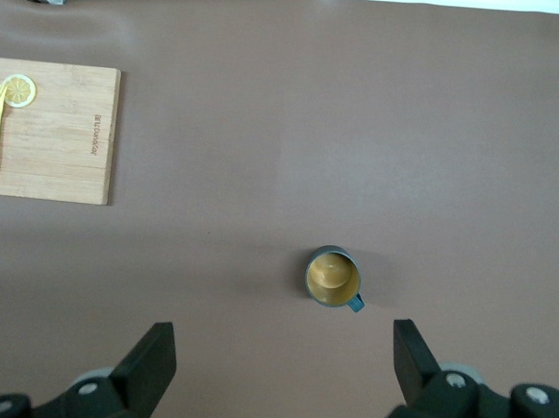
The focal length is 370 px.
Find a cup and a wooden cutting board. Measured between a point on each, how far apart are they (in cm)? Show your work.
Cup: at (334, 278), depth ≈ 63.5 cm
Wooden cutting board: at (53, 141), depth ≈ 64.0 cm
Difference across the image ≈ 54.0 cm
Depth difference = 64.0 - 63.5 = 0.5 cm
Total distance = sqrt(difference across the image^2 + depth difference^2) = sqrt(54.0^2 + 0.5^2) = 54.0 cm
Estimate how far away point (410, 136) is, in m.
0.64
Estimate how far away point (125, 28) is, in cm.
66.1
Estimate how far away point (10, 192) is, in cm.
64.2
